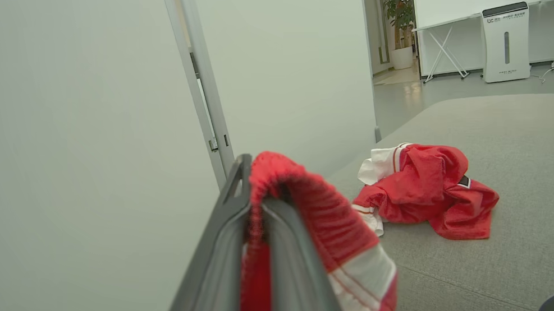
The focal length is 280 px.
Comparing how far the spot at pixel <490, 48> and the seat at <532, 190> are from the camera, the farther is the spot at pixel <490, 48>.
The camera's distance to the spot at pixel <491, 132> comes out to 735 millimeters.
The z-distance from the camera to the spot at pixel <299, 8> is 976 millimeters.
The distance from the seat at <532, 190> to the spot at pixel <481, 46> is 3632 millimeters.
